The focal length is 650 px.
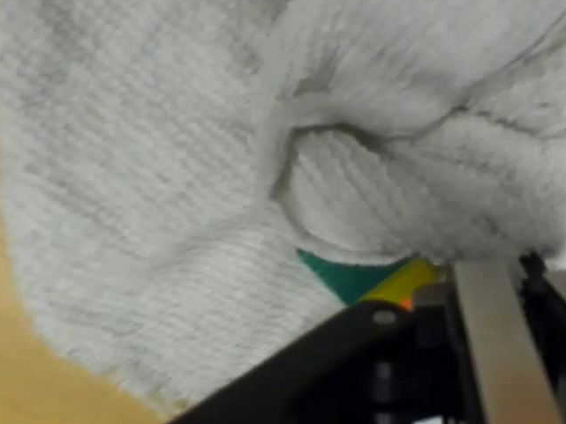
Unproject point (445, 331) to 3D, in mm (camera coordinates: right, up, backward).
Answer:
(30, -22, -117)

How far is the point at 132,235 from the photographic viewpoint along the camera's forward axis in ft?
0.802

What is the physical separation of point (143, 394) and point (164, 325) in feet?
0.122

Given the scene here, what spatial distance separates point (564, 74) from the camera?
20.5 centimetres

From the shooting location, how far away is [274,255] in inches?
9.51

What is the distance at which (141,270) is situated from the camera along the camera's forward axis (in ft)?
0.824

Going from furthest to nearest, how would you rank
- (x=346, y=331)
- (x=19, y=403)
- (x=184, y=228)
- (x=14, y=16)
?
(x=19, y=403), (x=184, y=228), (x=14, y=16), (x=346, y=331)

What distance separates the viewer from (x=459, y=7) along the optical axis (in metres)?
0.193

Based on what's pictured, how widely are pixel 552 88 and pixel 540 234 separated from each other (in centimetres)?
5.3

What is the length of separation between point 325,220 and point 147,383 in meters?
0.105

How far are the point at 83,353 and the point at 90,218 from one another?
0.056 meters

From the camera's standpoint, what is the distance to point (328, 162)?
0.212m

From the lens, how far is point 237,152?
0.227 meters

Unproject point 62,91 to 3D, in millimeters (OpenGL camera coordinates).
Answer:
(-71, 40, -221)

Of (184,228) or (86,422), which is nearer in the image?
(184,228)

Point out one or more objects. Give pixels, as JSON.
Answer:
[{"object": "green block", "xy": [343, 274]}]

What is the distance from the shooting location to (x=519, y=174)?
21.6 centimetres

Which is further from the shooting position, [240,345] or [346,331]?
[240,345]
